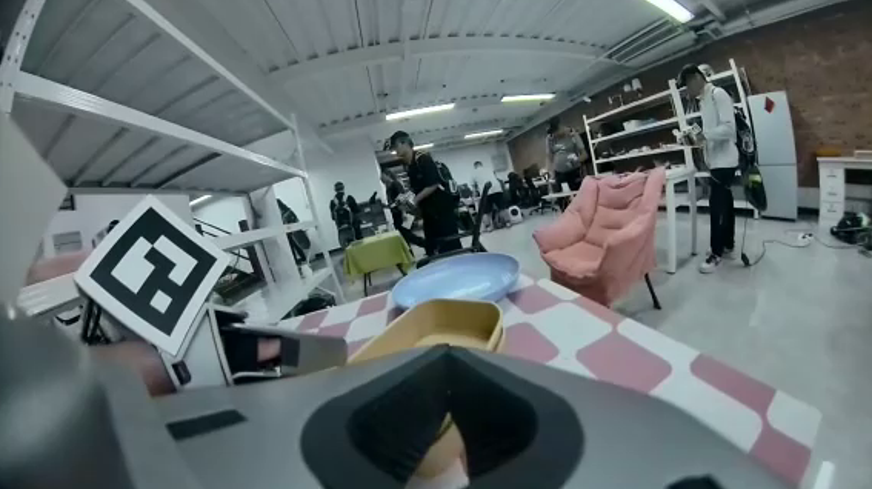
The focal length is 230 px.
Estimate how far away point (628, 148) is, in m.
3.640
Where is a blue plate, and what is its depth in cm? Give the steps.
Location: (471, 276)
Edge pixels: (396, 284), (517, 274)
Apparent size = √((517 − 396)² + (284 − 274)²) = 121 px
Actual size ≈ 24.7 cm
Depth = focal length × actual size / apparent size = 230 × 24.7 / 121 = 47.0 cm
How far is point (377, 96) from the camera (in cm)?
341.7
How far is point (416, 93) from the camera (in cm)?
366.3
